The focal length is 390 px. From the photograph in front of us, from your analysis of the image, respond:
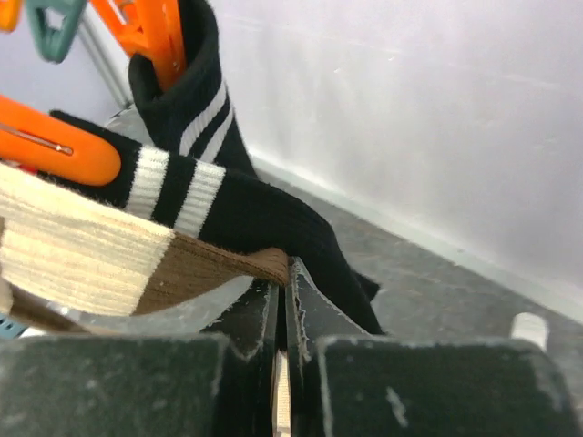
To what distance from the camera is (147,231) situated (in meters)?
0.101

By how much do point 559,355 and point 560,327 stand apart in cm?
3.3

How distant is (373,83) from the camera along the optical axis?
1.415 ft

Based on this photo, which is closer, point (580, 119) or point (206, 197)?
point (206, 197)

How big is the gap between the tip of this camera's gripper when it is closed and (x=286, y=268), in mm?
23

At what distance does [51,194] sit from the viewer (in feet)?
0.312

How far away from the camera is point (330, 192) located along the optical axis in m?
0.601

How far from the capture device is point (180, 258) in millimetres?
107

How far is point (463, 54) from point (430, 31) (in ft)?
0.117

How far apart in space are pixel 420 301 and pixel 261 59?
0.370 meters

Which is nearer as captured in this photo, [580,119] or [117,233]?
[117,233]

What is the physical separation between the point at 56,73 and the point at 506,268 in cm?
87.4

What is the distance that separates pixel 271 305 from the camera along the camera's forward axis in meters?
0.096

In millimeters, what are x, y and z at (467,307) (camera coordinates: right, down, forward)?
(202, 102, 452)

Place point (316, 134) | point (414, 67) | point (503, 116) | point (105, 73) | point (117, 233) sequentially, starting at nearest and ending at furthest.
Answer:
1. point (117, 233)
2. point (503, 116)
3. point (414, 67)
4. point (316, 134)
5. point (105, 73)

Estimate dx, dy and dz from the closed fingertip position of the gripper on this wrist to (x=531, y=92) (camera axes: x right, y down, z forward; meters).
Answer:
(0.204, -0.123, 0.180)

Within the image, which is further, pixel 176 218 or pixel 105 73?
pixel 105 73

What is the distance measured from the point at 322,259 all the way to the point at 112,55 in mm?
865

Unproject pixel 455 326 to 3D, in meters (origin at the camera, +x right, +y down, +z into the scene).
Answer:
(0.184, 0.121, 0.440)

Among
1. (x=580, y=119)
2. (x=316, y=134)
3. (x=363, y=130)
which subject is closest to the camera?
(x=580, y=119)

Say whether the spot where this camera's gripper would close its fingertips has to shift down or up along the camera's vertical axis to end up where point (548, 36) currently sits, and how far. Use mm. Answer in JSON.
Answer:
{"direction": "up", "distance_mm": 154}

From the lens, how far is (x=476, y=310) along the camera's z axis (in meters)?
0.448

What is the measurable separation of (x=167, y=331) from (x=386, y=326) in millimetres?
270

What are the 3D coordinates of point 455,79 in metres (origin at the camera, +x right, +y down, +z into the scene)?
(0.153, -0.129, 0.366)

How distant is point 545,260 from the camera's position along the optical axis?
0.435 m

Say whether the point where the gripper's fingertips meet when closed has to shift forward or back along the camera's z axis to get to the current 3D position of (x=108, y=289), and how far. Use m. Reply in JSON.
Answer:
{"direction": "back", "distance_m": 0.038}

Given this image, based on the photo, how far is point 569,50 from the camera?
29.4 centimetres
